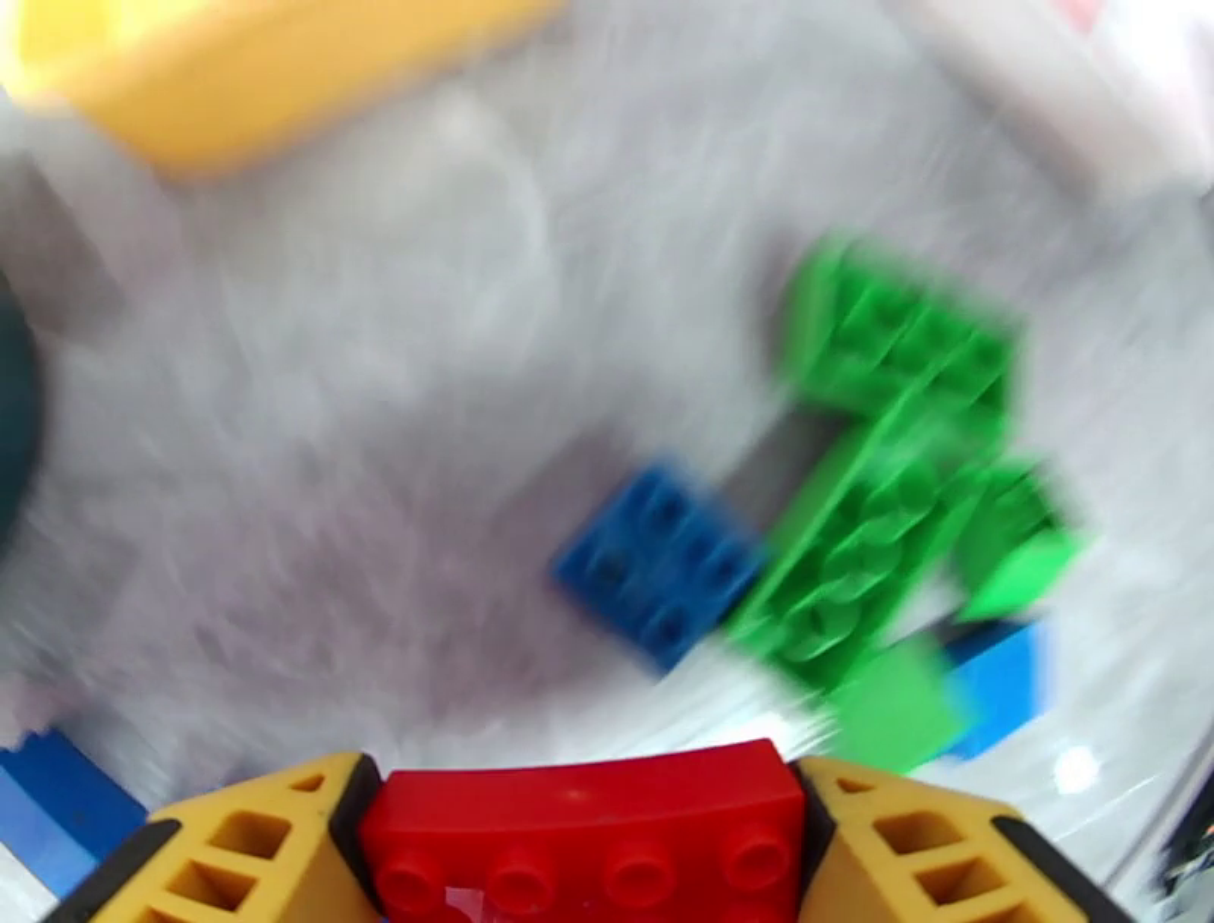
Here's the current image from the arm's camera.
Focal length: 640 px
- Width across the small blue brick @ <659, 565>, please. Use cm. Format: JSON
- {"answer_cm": 3.2}
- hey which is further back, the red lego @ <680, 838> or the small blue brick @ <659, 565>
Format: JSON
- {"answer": "small blue brick"}
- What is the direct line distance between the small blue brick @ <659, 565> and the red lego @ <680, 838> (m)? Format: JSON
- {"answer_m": 0.057}
